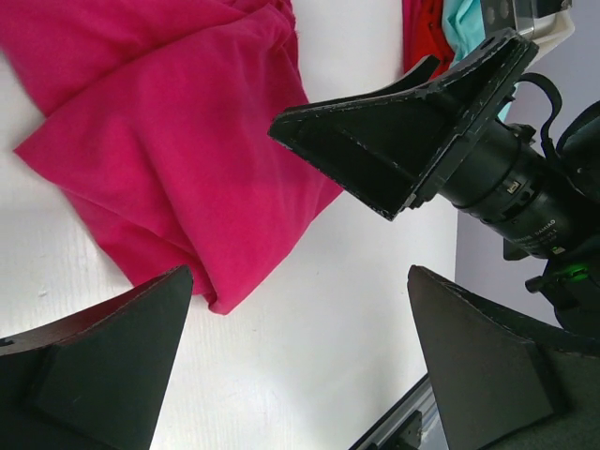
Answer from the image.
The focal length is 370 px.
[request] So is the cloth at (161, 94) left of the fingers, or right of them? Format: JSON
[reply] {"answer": "left"}
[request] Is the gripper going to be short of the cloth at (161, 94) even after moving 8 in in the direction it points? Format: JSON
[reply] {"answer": false}
